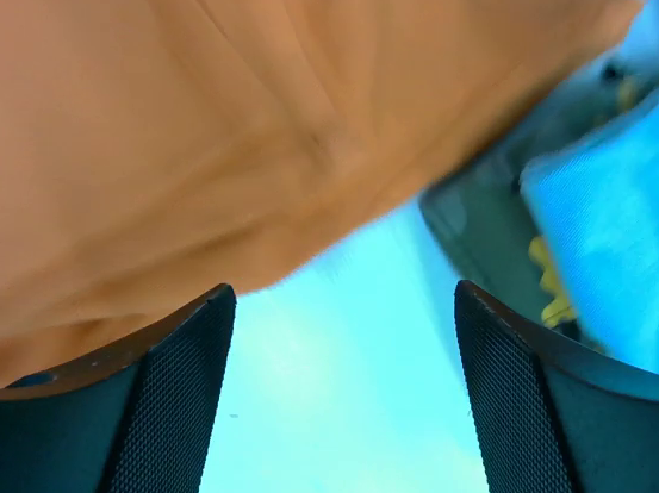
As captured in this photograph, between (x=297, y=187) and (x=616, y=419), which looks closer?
(x=616, y=419)

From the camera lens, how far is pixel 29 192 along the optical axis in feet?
0.723

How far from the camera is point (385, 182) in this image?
30.2cm

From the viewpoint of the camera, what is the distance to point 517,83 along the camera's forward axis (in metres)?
0.335

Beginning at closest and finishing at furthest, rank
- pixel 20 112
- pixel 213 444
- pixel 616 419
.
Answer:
pixel 616 419 → pixel 20 112 → pixel 213 444

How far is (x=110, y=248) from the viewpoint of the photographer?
0.236 m

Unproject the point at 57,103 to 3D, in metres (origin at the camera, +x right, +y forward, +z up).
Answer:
(-0.131, 0.225, 0.069)

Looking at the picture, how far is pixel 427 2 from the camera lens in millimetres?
320

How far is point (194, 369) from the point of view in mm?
113

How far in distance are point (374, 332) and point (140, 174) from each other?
0.563 feet

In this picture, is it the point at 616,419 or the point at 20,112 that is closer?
the point at 616,419

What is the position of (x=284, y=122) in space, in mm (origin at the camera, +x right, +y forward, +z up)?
(-26, 268, 72)

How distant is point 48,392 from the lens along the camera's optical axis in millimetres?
69

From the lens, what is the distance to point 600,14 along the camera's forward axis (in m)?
0.355

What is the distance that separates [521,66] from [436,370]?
0.231 m

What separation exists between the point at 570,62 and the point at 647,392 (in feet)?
1.195

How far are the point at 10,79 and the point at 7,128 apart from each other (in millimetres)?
23

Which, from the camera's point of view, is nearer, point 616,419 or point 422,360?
point 616,419

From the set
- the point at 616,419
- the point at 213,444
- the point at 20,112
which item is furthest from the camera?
the point at 213,444

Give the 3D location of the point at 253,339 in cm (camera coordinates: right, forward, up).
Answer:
(-4.4, 27.1, -5.4)

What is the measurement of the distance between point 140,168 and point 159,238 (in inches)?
1.47

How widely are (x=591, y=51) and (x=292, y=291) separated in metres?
0.305

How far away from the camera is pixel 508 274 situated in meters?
0.298
